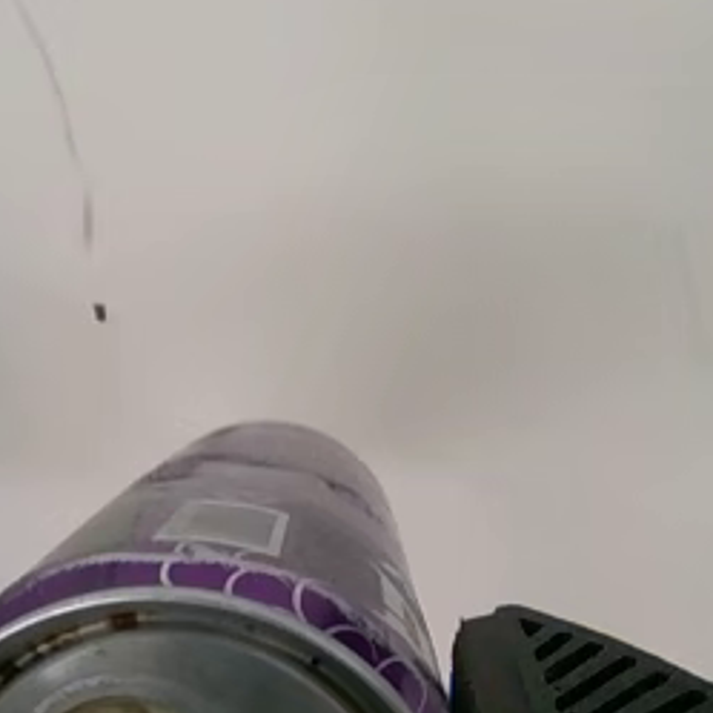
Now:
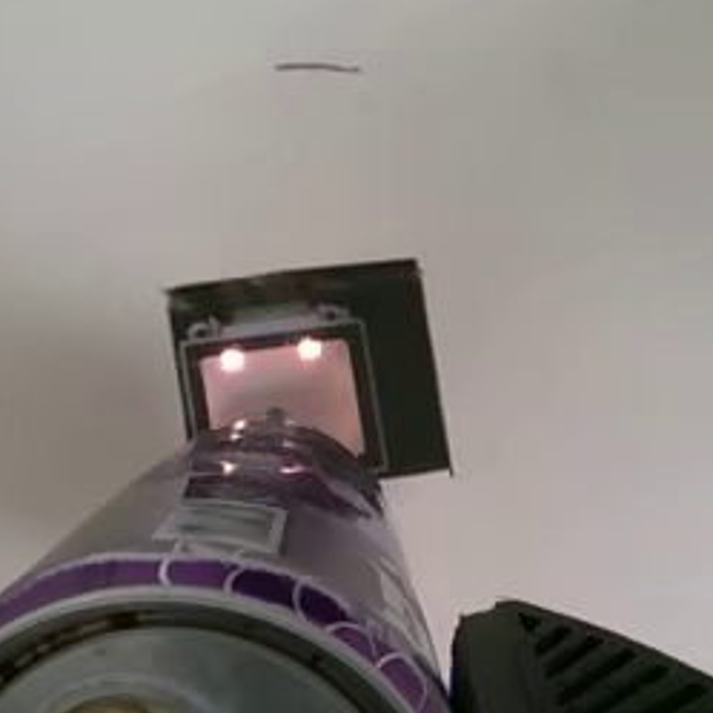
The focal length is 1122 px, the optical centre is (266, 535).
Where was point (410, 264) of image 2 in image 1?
out of view
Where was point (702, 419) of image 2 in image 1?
out of view
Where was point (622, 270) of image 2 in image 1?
out of view
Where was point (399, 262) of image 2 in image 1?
out of view
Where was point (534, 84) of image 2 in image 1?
out of view
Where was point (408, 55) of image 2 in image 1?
out of view
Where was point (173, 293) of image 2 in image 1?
hidden
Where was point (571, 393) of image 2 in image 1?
out of view
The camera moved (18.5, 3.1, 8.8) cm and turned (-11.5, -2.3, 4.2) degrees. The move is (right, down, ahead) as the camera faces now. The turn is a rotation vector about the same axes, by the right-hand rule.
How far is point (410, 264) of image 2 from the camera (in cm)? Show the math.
In image 1: out of view, so can't triangulate
Depth by eye ~ 31.1 cm
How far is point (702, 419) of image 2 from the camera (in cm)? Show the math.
In image 1: out of view, so can't triangulate
Depth by eye ~ 31.8 cm
